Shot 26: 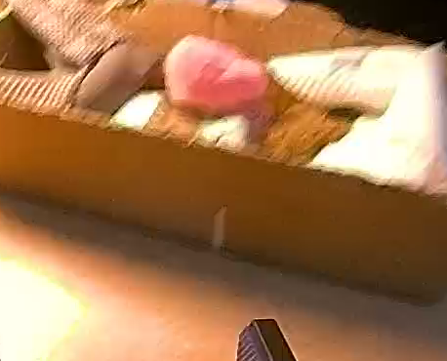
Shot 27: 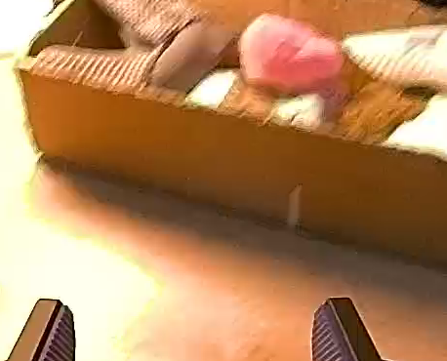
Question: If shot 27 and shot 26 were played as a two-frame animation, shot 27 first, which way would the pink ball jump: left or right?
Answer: Left

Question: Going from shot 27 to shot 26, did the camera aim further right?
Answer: Yes

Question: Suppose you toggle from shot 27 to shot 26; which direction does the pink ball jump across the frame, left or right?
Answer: Left

